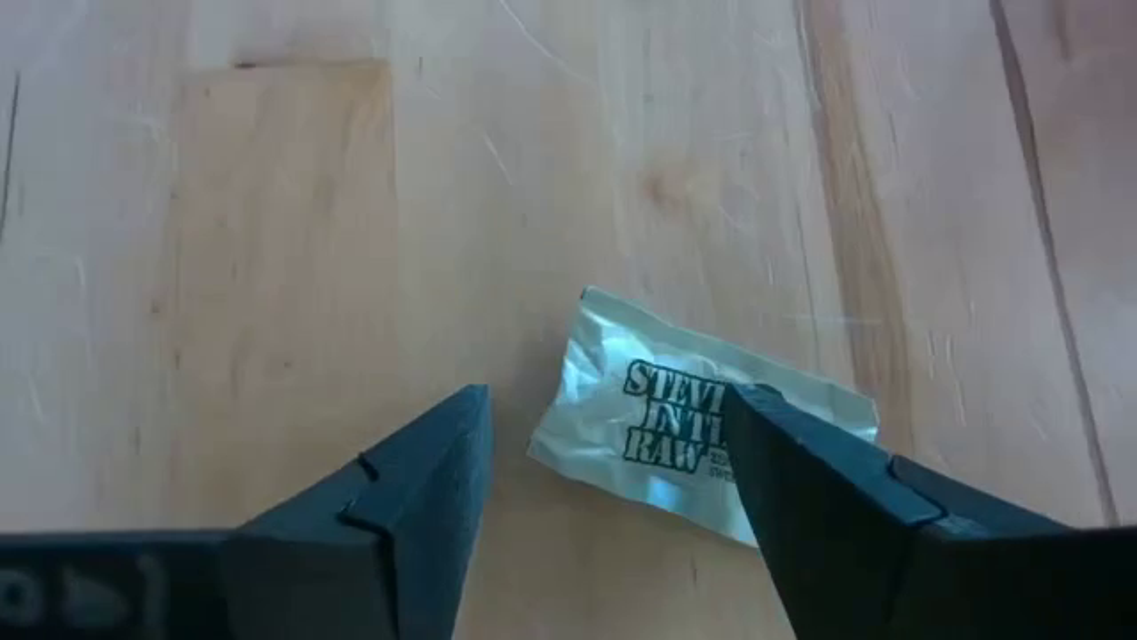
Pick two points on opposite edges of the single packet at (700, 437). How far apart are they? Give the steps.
Real size ≈ 3.1 cm
Edges: (672, 511), (737, 346)
Apparent size = √((737 - 672)² + (511 - 346)²) = 177 px
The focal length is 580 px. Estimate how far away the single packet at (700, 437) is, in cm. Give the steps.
Depth = focal length × real size / apparent size = 580 × 3.1 / 177 = 10.2 cm
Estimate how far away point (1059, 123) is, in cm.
11.7
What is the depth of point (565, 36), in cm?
11.8
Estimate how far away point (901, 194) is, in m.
0.114
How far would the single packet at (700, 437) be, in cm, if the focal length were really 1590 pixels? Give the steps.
Depth = focal length × real size / apparent size = 1590 × 3.1 / 177 = 27.8 cm
